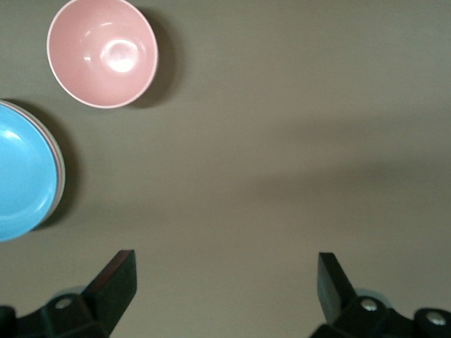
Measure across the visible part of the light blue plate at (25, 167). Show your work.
Real size: about 16.3 cm
Opposite edges: (25, 118), (25, 232)
Size in the image = 232 - 118 = 114 px
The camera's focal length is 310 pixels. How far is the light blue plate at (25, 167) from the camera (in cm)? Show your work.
Depth = focal length * real size / size in the image = 310 * 16.3 / 114 = 44.3 cm
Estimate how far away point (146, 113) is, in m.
0.446
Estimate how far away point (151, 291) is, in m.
0.498
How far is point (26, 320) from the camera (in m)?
0.101
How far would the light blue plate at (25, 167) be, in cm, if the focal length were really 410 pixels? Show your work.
Depth = focal length * real size / size in the image = 410 * 16.3 / 114 = 58.6 cm
